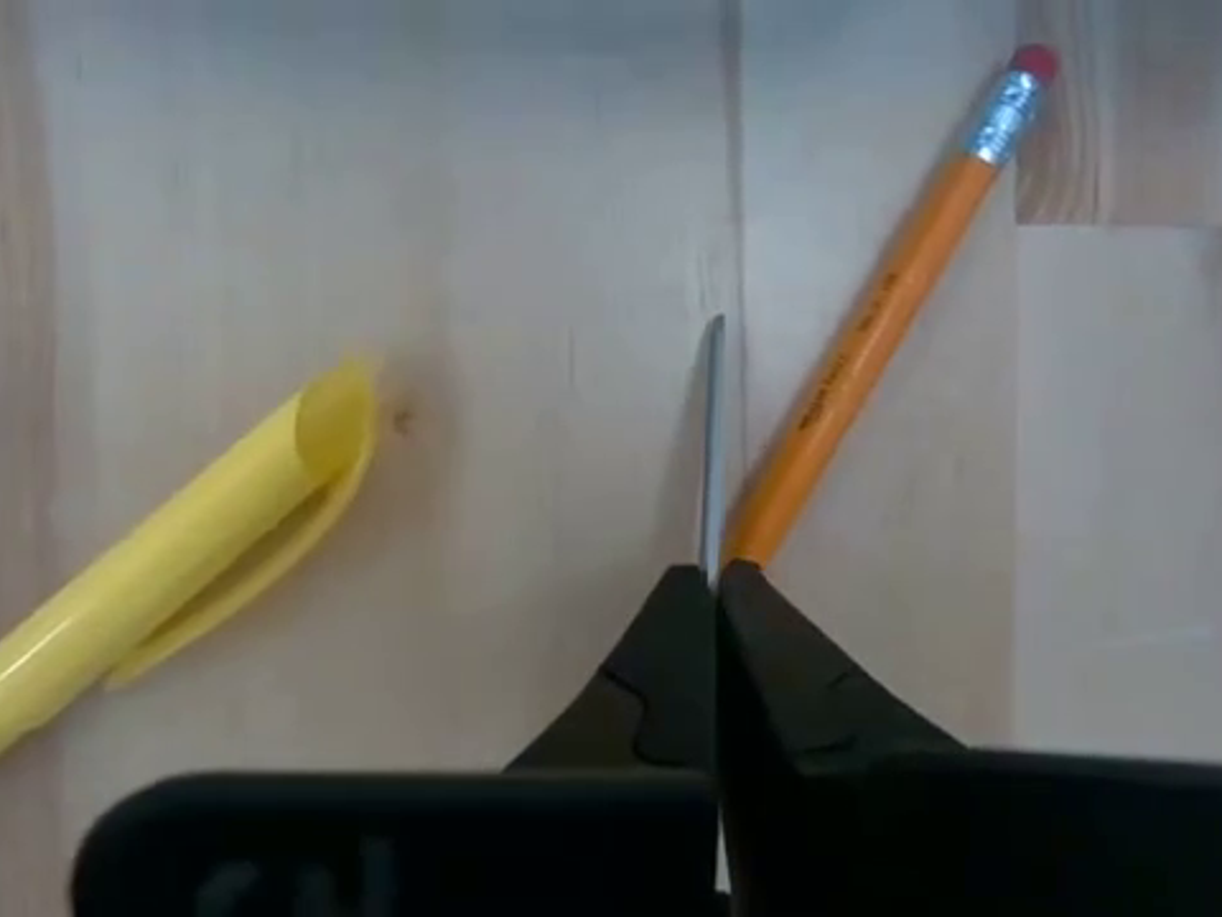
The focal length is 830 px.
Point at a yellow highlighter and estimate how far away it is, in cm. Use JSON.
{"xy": [215, 546], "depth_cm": 10.3}
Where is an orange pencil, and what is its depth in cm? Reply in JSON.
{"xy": [927, 243], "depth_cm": 12.1}
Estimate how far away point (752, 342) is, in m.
0.121
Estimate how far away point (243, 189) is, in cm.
10.9
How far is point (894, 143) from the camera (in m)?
0.122
